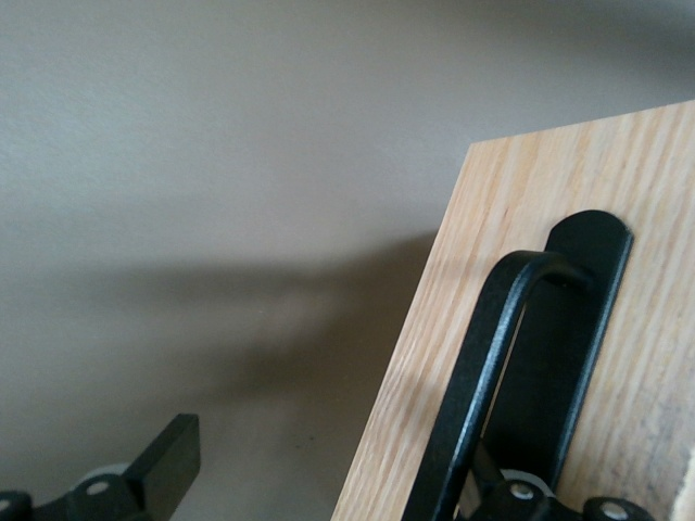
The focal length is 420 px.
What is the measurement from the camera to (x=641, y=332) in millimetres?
131

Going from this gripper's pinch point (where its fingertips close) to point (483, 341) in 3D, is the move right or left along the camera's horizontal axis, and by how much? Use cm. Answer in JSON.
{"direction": "right", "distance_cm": 5.1}

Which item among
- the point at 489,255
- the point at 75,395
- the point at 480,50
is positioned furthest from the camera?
the point at 480,50

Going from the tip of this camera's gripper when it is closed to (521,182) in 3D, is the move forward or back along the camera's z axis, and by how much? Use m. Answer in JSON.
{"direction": "forward", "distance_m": 0.029}

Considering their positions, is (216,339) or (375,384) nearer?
(216,339)

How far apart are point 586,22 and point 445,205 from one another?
27.8 centimetres

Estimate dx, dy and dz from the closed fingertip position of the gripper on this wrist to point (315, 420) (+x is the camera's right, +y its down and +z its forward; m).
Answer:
(-0.020, 0.090, 0.223)

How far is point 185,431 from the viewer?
13.3 centimetres

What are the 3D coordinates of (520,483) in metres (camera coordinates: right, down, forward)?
(0.042, 0.053, 0.103)

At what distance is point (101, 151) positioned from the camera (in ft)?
0.933

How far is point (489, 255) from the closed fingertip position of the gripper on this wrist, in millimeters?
98

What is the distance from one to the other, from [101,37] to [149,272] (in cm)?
16.0

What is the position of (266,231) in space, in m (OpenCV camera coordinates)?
(-0.068, -0.028, 0.343)

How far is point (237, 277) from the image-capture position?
0.337 meters

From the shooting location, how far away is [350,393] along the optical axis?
0.400 metres

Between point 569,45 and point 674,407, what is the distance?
474 millimetres

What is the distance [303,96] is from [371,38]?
0.275 feet

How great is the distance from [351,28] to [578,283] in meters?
0.305

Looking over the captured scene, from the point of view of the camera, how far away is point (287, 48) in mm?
332

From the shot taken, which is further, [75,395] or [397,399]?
[75,395]

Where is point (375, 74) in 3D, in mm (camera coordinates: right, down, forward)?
(22, -168, 368)

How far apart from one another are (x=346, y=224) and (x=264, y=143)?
9.8cm

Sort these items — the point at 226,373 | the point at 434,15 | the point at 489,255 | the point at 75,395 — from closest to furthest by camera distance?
the point at 489,255
the point at 75,395
the point at 226,373
the point at 434,15

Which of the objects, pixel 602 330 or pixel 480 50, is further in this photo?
pixel 480 50

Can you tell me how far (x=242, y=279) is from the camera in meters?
0.339

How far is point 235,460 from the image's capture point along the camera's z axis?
0.355 m

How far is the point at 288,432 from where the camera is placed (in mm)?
375
